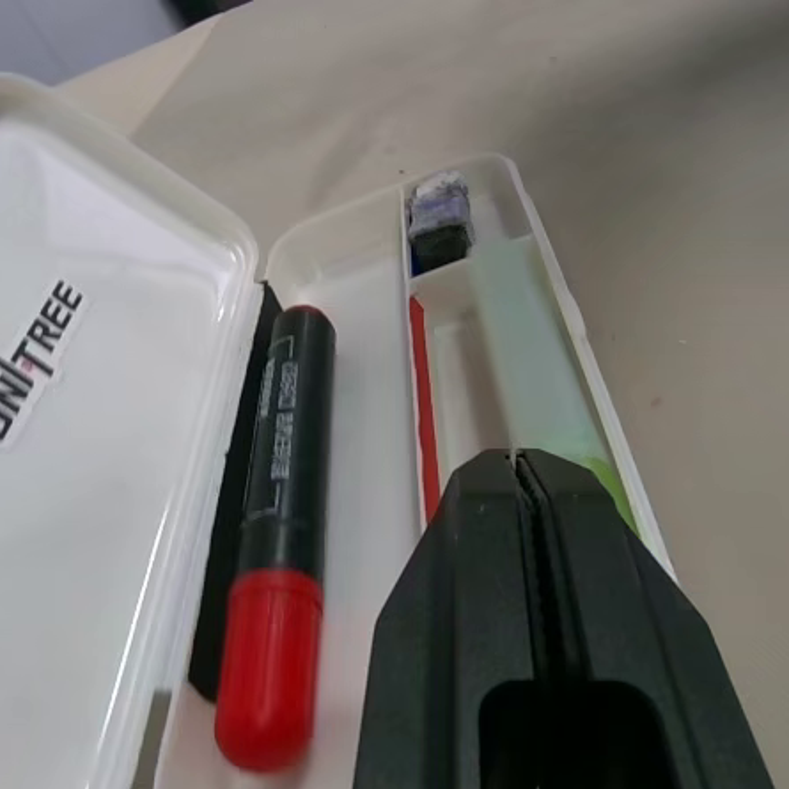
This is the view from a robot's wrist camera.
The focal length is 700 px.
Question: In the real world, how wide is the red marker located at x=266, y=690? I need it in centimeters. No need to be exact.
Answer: 2

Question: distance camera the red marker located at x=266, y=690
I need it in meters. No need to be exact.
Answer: 0.13

